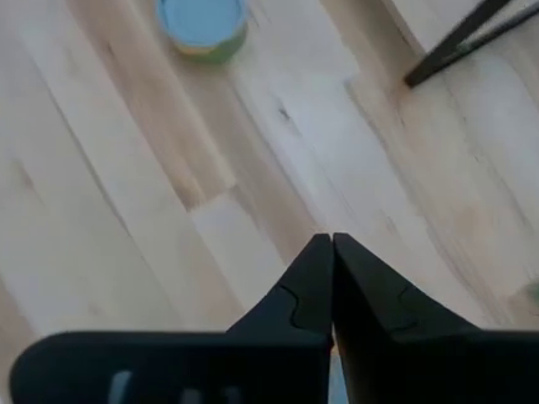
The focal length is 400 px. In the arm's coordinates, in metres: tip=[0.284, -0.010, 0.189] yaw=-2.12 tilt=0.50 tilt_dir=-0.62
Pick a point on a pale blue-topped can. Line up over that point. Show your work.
Pale blue-topped can: pixel (203, 11)
Where the gripper would land: (295, 246)
Error right in the picture: about -0.071 m
Error up in the picture: about 0.169 m
Picture right, in the arm's axes = (cos(yaw), sin(yaw)) = (cos(-2.12), sin(-2.12)) = (-0.522, -0.853)
Picture up, in the arm's axes = (-sin(yaw), cos(yaw)) = (0.853, -0.522)
Move = error right * picture right + error up * picture up = -0.071 * (-0.522, -0.853) + 0.169 * (0.853, -0.522) = (0.181, -0.028) m
Goal = tip + move = (0.284, -0.010) + (0.181, -0.028) = (0.465, -0.038) m
Distance to move = sqrt(0.181^2 + (-0.028)^2) = 0.183 m
Lined up before the move (within 0.02 m)? 0.183 >= 0.02, so no
